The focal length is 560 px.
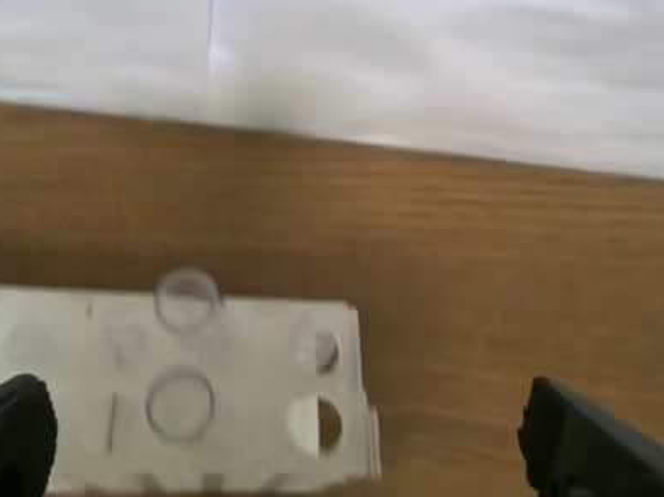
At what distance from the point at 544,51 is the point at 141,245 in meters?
0.224

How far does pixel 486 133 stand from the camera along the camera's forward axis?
334 mm

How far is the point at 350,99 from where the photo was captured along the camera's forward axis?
30.9 cm

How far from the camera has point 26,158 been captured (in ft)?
0.930

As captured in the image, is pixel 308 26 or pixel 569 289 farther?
pixel 569 289

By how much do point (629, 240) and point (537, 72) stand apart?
0.123 m

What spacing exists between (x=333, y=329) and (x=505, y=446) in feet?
0.454

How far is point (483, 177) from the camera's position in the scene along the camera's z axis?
0.345 m

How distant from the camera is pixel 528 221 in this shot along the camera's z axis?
338mm

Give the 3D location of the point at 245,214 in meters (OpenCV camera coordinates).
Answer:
(-0.047, -0.018, 0.296)

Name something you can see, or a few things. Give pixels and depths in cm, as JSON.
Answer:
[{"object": "rack", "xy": [0, 353], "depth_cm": 15.5}]

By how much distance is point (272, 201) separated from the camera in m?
0.305

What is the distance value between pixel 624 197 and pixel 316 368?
27.4 centimetres

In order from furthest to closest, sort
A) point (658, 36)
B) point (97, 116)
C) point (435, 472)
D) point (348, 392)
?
point (97, 116) > point (658, 36) > point (435, 472) > point (348, 392)

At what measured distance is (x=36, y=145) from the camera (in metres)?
0.288

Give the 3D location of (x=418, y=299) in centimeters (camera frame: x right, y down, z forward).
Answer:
(4.5, 2.7, 29.8)

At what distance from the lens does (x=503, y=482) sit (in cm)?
26.3

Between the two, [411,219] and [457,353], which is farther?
[411,219]
